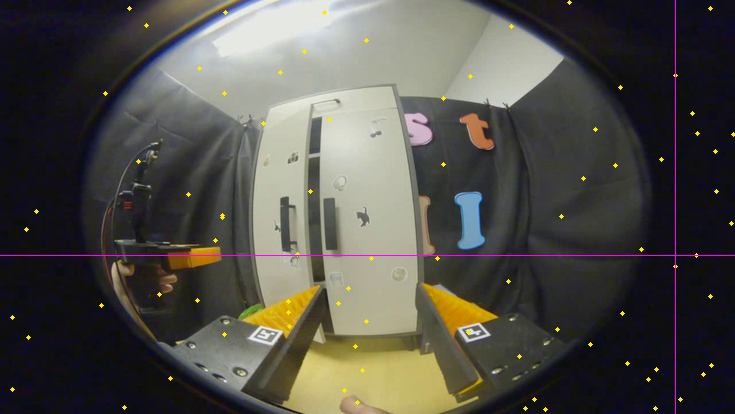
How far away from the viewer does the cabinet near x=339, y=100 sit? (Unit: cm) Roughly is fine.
55

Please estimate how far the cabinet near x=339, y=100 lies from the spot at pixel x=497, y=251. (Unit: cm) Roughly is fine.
107

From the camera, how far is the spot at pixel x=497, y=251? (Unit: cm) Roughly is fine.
78

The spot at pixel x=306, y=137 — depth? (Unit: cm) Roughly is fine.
53

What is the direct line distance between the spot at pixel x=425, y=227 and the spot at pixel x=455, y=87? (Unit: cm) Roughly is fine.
193

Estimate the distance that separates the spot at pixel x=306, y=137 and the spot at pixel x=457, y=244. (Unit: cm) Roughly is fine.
83

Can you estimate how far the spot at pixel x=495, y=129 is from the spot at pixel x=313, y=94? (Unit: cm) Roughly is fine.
100

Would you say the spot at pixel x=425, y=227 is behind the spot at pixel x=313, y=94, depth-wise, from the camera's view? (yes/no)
yes

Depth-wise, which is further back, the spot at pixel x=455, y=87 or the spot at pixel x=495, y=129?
spot at pixel x=455, y=87

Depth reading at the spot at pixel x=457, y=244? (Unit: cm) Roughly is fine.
81

